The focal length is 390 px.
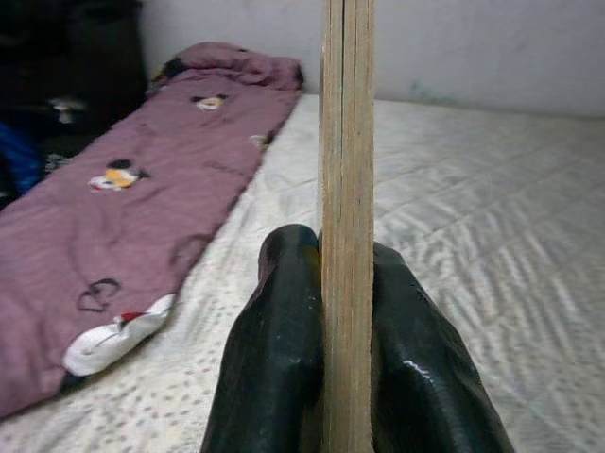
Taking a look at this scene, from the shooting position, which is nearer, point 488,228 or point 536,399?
point 536,399

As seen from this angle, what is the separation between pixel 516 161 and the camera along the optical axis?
995 millimetres

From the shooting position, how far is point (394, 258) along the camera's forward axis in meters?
0.081

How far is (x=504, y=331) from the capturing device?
1.757ft

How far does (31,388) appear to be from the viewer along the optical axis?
419 mm

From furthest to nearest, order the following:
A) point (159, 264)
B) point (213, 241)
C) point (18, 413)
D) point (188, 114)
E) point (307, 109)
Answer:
1. point (307, 109)
2. point (188, 114)
3. point (213, 241)
4. point (159, 264)
5. point (18, 413)

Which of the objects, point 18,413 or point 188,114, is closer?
point 18,413

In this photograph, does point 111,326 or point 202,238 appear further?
point 202,238

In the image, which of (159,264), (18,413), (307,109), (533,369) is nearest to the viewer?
(18,413)

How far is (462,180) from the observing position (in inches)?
35.11

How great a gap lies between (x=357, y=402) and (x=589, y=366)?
0.586m

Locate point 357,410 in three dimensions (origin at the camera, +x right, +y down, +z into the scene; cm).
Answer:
(0.9, 3.1, 6.3)

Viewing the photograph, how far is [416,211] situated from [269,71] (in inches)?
30.21

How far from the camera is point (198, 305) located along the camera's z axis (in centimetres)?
55.4

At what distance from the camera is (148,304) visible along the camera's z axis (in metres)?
0.520

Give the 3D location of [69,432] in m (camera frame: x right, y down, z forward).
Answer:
(-0.252, 0.221, 0.407)

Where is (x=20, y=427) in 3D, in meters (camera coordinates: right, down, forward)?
(-0.306, 0.217, 0.410)

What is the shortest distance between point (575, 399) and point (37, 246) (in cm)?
79.5

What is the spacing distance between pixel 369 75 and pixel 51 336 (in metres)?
0.514

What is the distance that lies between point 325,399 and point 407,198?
31.04 inches

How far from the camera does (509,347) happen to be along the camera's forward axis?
51.4 centimetres

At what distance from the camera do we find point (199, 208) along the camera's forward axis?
71.8 centimetres

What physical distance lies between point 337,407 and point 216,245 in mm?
621
